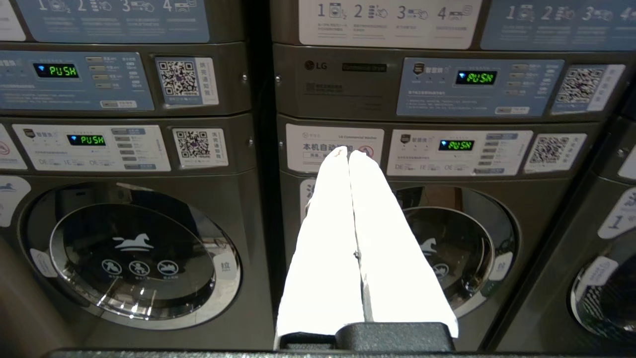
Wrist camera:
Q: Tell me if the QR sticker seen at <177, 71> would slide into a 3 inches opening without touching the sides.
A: yes
